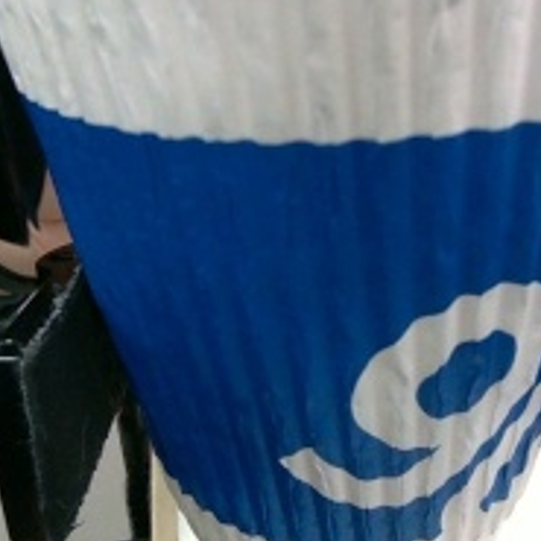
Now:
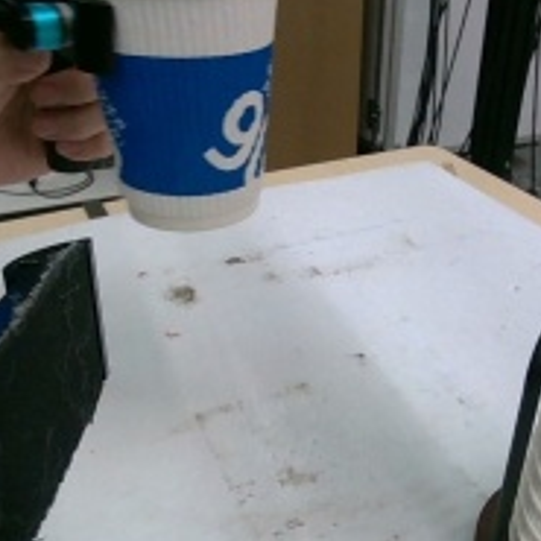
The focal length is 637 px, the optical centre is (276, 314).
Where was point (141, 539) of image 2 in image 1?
out of view
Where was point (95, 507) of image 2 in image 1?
out of view
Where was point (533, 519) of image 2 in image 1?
out of view
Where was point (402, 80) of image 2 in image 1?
out of view
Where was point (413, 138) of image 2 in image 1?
out of view
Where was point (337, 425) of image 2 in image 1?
out of view
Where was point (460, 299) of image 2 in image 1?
out of view
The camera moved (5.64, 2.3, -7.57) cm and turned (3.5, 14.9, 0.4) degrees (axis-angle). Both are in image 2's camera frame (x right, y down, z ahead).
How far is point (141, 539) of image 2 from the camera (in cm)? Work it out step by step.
Same point in image 1: out of view, so can't triangulate
Depth by eye ≈ 31.5 cm
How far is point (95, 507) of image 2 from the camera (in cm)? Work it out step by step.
Same point in image 1: out of view, so can't triangulate
Depth by eye ≈ 33.3 cm
